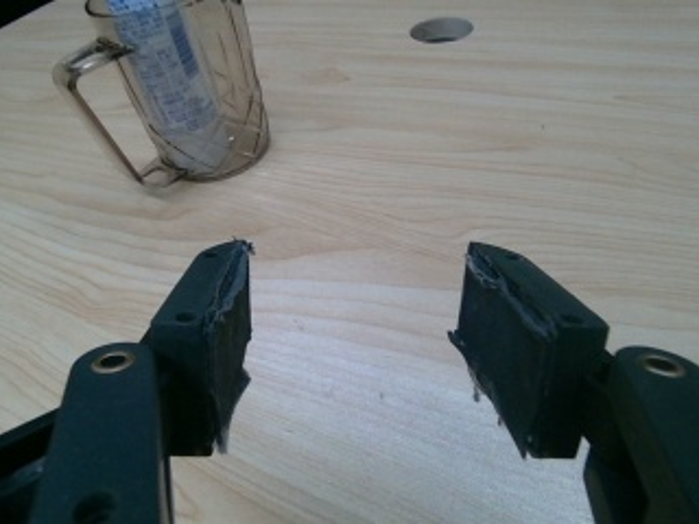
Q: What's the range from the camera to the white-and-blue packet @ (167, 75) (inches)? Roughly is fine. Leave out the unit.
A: 9
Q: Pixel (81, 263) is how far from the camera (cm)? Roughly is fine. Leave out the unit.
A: 25
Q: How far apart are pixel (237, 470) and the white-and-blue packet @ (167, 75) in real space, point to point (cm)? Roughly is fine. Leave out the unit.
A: 19
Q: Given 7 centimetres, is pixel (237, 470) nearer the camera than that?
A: no
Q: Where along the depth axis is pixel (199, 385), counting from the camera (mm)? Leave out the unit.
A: 72
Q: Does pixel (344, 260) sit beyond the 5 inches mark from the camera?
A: yes
